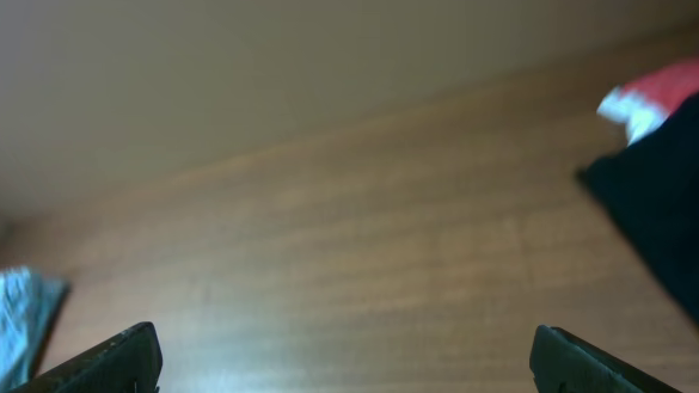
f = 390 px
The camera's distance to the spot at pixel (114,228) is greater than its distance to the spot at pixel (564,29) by 17.8 cm.
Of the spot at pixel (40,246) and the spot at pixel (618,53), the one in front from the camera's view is the spot at pixel (618,53).
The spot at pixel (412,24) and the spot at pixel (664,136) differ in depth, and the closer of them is the spot at pixel (664,136).
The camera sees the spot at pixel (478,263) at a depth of 45.3 cm.
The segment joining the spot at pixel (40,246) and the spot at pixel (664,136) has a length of 111.3 cm.
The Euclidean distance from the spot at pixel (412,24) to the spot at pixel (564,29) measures 23.7 cm.
